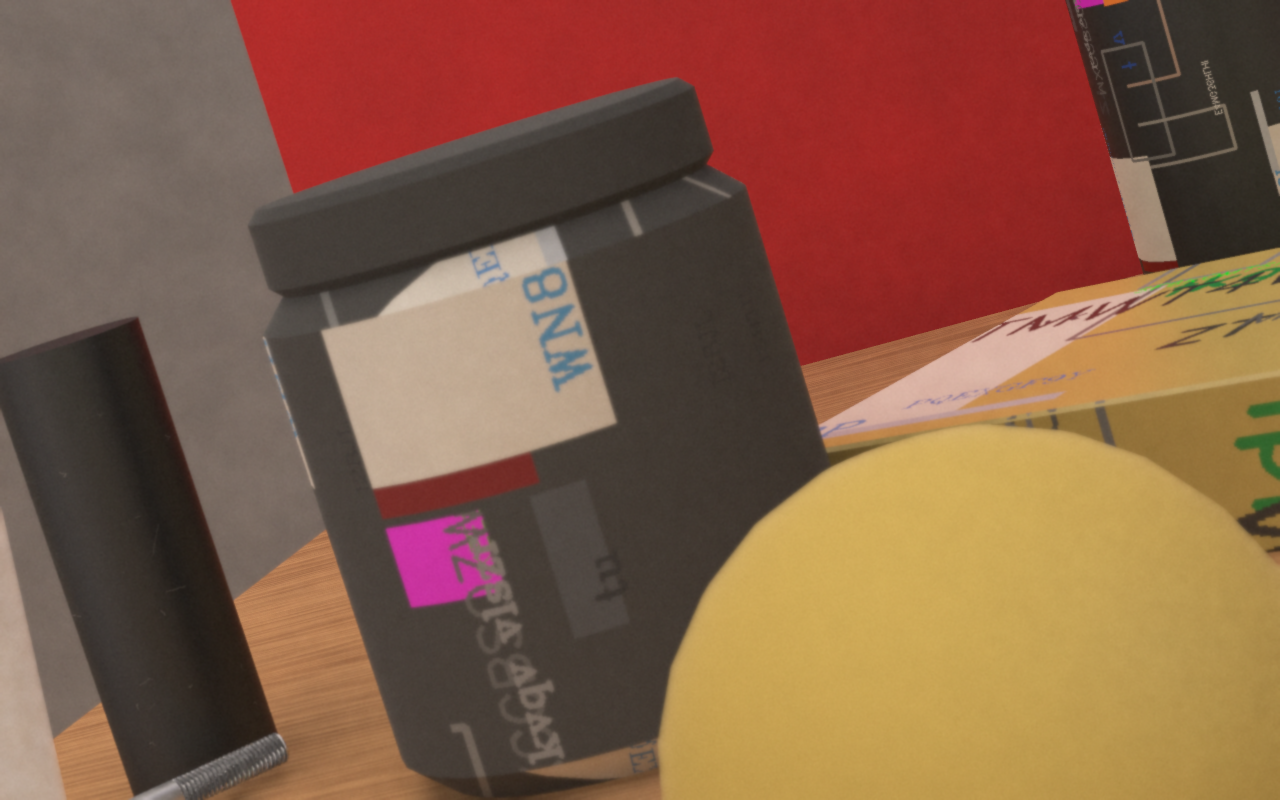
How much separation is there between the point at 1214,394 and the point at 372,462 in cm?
13.5

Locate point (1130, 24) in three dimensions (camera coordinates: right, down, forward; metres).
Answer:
(0.105, -0.080, 0.617)

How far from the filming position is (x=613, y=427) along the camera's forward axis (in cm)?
44.3

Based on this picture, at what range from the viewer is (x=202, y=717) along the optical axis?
535 millimetres

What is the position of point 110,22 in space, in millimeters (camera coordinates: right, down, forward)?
(-519, -370, 2836)

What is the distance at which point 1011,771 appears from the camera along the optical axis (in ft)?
0.827

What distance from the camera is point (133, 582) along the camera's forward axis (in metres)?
0.531

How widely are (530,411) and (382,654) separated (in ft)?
0.178

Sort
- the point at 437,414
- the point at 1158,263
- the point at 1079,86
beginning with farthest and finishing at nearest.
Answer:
the point at 1079,86, the point at 1158,263, the point at 437,414

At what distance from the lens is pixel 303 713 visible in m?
0.576

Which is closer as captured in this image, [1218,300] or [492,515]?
[492,515]

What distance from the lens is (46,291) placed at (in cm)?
280.0

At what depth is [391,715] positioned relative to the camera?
1.564 feet

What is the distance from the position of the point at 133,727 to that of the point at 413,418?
0.405 ft

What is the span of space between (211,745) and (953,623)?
0.991ft

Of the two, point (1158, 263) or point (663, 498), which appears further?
point (1158, 263)

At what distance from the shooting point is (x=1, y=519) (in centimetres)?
28.4
